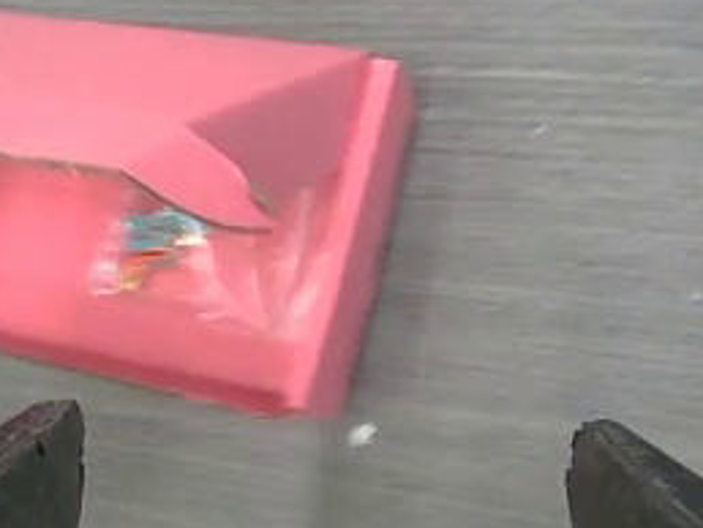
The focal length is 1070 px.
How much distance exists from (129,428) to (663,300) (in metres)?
0.135

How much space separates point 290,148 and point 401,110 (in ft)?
0.160

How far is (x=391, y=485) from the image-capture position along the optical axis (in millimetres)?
248

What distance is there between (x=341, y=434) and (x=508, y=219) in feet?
0.211

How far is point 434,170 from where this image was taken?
26.0 centimetres

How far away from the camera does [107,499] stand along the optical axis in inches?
10.55

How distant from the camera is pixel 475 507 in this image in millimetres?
241

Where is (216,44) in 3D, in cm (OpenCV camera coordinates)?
(-3.1, -5.1, 25.0)

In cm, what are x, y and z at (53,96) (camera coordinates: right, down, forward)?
(-5.3, -3.0, 19.2)

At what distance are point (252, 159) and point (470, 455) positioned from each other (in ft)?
0.297

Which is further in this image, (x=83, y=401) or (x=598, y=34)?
(x=83, y=401)

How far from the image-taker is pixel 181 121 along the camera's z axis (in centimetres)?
17.7

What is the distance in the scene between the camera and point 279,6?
0.927ft

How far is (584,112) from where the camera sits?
0.253m

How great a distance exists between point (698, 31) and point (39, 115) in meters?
0.152

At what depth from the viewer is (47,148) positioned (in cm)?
16.7

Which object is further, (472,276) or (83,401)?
(83,401)

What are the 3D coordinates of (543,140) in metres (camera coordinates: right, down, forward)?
(0.045, -0.029, 0.254)

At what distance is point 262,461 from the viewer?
0.846 ft
